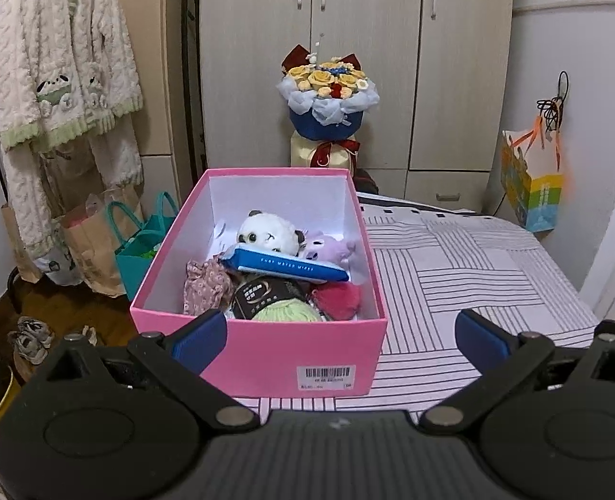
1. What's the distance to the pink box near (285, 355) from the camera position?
~283 mm
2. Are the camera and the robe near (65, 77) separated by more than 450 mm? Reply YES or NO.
YES
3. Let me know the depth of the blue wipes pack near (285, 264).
~344 mm
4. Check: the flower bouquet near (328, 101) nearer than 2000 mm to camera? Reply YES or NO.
YES
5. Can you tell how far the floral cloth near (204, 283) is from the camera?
~359 mm
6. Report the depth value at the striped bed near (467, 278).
~467 mm
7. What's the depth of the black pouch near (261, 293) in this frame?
~337 mm
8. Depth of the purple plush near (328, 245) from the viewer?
~447 mm
